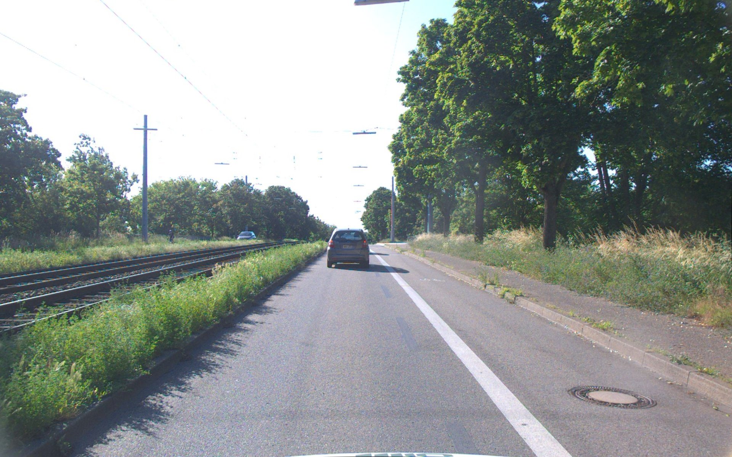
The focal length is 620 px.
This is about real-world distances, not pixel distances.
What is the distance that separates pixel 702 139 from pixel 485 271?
8982 millimetres

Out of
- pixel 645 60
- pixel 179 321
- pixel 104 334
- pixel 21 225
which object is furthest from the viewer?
pixel 21 225

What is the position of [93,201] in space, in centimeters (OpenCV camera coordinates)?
(-1971, -158, 4365)

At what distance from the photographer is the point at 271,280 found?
50.4ft

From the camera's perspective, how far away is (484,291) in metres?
15.5

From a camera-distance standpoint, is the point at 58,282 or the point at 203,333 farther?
the point at 58,282

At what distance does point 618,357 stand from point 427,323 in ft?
10.2

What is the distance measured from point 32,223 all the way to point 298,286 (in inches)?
1703

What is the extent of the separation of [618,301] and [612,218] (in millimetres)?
15075

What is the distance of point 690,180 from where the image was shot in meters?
22.4

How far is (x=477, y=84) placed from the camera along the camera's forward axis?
1951cm

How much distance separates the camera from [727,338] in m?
7.93

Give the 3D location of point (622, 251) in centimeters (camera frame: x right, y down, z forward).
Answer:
(564, 58, 1386)

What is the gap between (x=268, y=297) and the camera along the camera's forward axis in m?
13.3

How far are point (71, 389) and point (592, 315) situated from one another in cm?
768

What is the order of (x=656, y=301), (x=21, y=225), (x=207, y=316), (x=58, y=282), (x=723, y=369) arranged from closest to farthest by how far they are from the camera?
(x=723, y=369) < (x=207, y=316) < (x=656, y=301) < (x=58, y=282) < (x=21, y=225)

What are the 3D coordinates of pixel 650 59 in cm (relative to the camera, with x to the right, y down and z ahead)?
(431, -243, 953)

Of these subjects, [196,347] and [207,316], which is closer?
[196,347]

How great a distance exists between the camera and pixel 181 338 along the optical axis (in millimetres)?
7269

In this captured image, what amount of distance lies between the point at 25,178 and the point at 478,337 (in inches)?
1697

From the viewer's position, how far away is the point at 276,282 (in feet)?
51.1

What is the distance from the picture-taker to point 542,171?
17855mm

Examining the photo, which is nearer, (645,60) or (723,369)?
(723,369)
